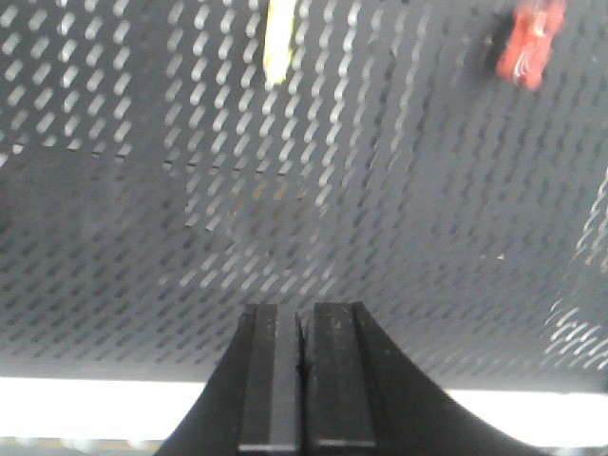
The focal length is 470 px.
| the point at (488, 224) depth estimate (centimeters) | 38 |
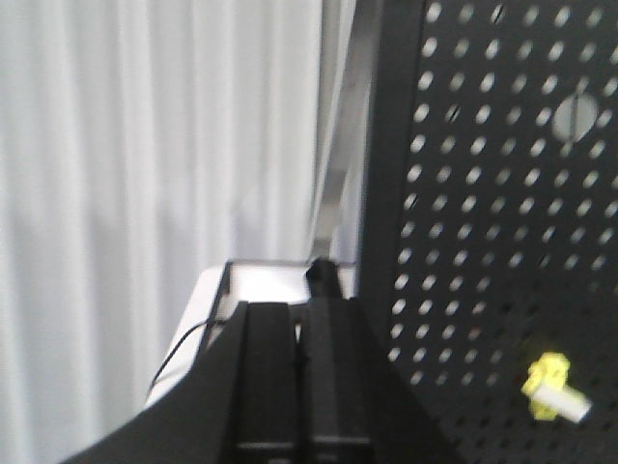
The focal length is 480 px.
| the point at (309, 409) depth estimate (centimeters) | 8 |
